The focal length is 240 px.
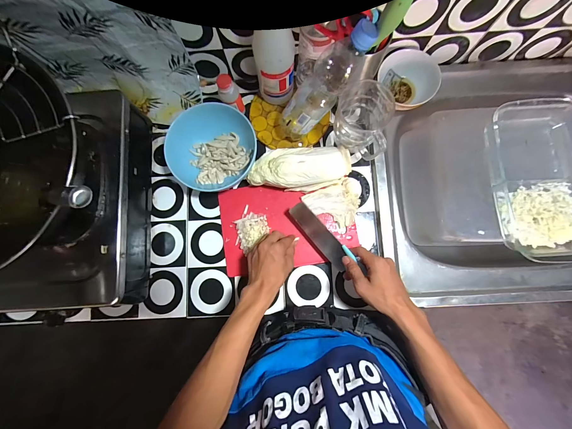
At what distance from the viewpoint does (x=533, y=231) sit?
438 mm

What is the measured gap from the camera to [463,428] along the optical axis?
0.968ft

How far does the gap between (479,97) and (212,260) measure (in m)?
0.661

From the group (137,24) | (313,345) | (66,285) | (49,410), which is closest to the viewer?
(313,345)

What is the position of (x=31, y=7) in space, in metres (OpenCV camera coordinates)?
(-0.371, -0.302, 0.357)

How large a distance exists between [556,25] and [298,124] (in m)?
0.481

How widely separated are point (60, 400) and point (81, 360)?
243 millimetres

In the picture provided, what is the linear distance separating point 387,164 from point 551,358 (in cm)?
149.6

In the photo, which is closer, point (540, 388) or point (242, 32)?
point (242, 32)

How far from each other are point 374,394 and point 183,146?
0.501 metres

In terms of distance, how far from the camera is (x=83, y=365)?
1.297 meters

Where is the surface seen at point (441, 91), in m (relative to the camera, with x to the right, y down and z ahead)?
(0.330, -0.260, 0.519)

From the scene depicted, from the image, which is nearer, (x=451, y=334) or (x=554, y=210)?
(x=554, y=210)

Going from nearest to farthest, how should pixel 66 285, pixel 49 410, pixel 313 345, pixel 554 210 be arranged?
1. pixel 313 345
2. pixel 554 210
3. pixel 66 285
4. pixel 49 410

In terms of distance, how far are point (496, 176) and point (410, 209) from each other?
16.3 cm

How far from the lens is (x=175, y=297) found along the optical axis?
0.504m

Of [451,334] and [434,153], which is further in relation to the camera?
[451,334]

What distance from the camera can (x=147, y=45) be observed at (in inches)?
17.60

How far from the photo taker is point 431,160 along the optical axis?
487 millimetres

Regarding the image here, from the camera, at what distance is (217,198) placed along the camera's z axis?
0.528 metres

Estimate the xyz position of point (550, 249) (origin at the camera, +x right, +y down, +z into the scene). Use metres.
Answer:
(0.467, 0.063, 0.432)

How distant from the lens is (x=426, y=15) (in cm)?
40.8

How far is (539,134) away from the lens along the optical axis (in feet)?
1.507
